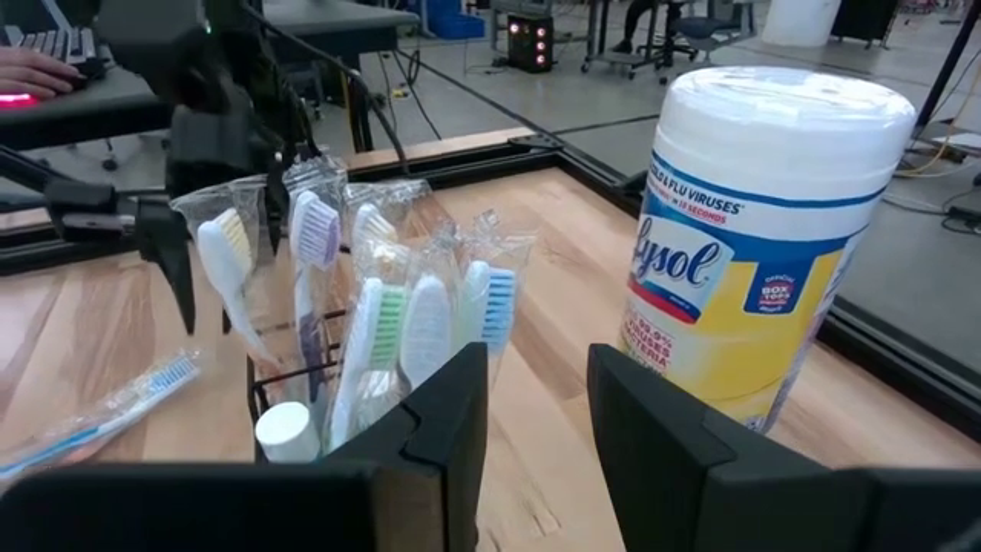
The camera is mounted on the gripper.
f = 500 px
fingertips to the tall toothbrush at (314, 224) (cm) = 12
